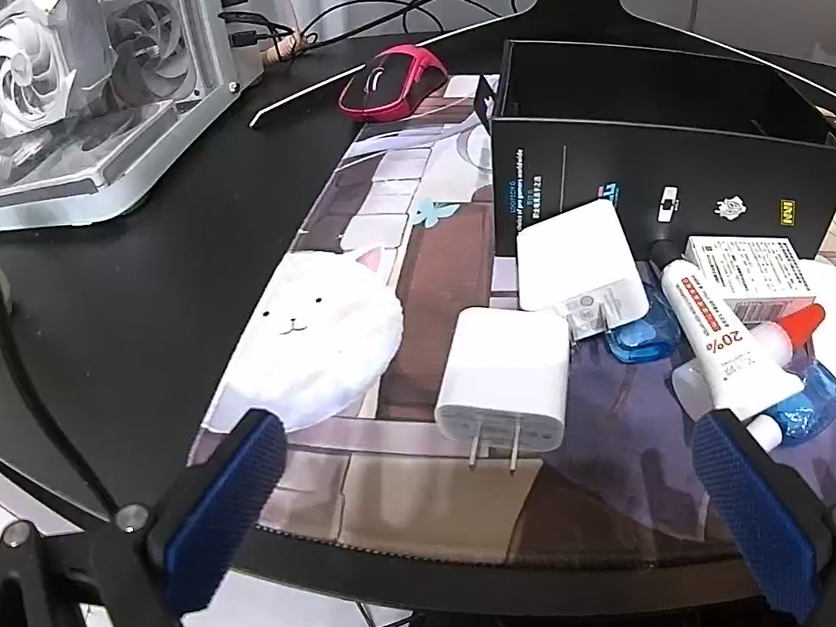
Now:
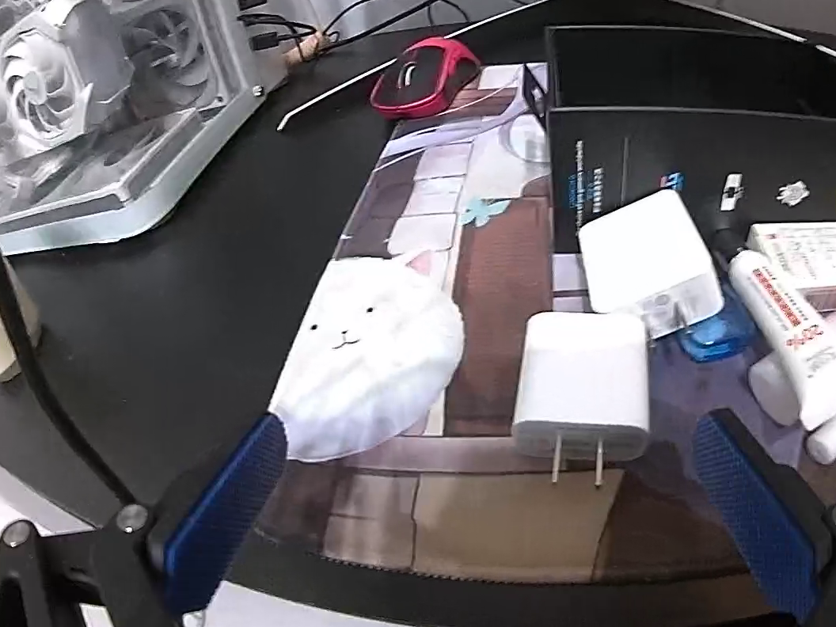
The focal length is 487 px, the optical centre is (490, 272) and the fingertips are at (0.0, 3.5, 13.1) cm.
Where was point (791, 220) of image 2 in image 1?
[729, 234]
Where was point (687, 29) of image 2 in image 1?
[643, 48]
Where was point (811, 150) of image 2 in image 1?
[753, 168]
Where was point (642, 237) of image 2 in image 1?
[572, 241]
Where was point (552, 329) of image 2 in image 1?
[481, 323]
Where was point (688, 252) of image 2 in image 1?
[614, 257]
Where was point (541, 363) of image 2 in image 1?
[467, 354]
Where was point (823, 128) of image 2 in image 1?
[766, 147]
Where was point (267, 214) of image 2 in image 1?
[232, 206]
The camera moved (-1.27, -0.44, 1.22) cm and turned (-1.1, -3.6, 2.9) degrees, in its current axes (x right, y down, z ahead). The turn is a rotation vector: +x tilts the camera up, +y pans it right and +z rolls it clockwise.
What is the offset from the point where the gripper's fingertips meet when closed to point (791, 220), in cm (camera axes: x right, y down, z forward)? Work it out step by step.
In image 1: (729, 234)
Lens distortion: too large to triangulate
Depth ≈ 19.8 cm
Right of the camera ≈ 14.3 cm
Down from the camera ≈ -2.5 cm
Offset = (right, down, depth) − fingertips = (14.3, -2.5, 19.8) − (0.0, 3.5, 13.1) = (14.3, -6.0, 6.7) cm
Between the fingers? no
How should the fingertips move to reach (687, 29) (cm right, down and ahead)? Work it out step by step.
In image 1: (643, 48)
Lens distortion: too large to triangulate
Depth ≈ 24.8 cm
Right of the camera ≈ 11.8 cm
Down from the camera ≈ -14.5 cm
Offset = (right, down, depth) − fingertips = (11.8, -14.5, 24.8) − (0.0, 3.5, 13.1) = (11.8, -18.0, 11.7) cm
Between the fingers? no
